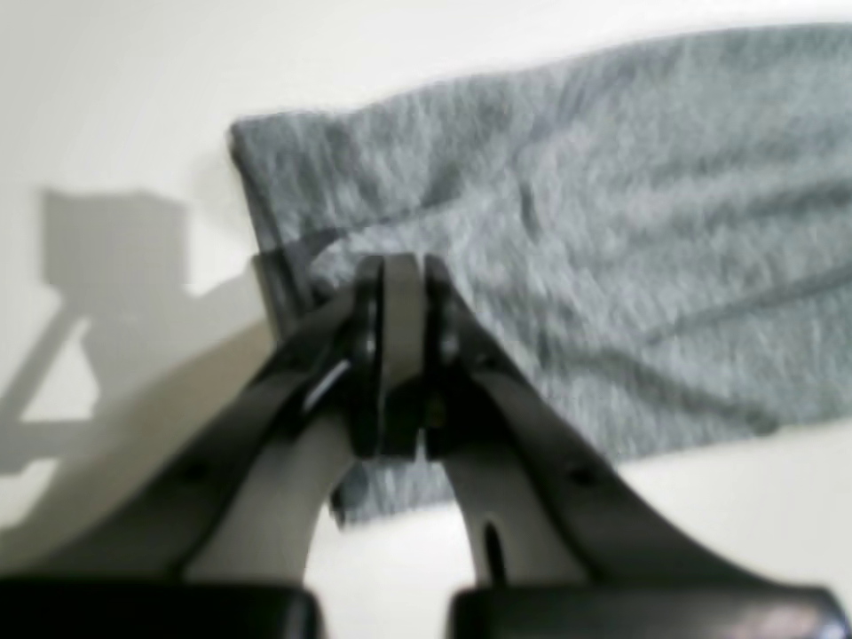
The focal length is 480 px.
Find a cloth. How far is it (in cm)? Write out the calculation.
Pixel: (676, 196)
Endpoints: (588, 55), (660, 453)
Span in pixels = √((660 − 588)² + (453 − 55)²) = 404 px
Physical span ≈ 15.3 cm
Distance from the camera = focal length × physical span / span in pixels = 480 × 15.3 / 404 = 18.2 cm
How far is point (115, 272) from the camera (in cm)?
15.9
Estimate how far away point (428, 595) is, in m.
0.17
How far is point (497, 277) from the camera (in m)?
0.17
